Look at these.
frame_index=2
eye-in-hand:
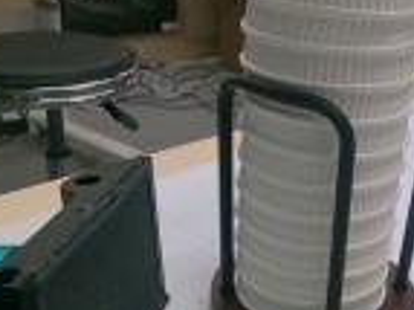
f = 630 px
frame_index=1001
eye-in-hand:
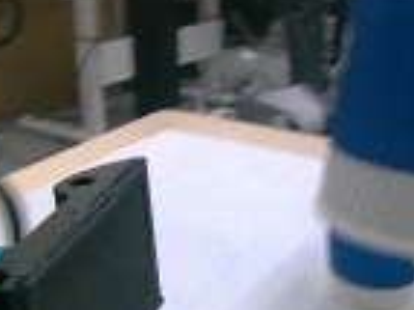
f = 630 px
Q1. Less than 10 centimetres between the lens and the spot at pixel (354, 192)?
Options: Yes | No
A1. No

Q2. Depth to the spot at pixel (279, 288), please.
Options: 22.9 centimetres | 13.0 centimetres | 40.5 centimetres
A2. 40.5 centimetres

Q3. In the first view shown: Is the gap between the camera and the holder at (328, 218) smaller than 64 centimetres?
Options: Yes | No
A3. Yes

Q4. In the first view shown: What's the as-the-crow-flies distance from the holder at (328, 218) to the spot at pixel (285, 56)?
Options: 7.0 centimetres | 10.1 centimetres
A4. 7.0 centimetres

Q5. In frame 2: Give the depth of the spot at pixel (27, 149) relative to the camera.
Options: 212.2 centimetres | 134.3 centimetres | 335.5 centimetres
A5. 212.2 centimetres

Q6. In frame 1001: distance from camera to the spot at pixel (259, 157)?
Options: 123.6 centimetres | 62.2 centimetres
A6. 62.2 centimetres

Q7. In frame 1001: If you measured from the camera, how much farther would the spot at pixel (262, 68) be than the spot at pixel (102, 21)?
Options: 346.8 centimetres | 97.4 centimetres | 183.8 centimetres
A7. 97.4 centimetres

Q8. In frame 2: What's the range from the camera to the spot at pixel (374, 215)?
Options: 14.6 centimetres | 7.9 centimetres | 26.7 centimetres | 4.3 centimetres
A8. 26.7 centimetres

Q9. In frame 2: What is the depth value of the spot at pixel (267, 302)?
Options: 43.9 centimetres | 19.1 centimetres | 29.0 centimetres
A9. 29.0 centimetres

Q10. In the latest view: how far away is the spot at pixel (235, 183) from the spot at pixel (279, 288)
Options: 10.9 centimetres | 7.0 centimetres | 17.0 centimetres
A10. 17.0 centimetres

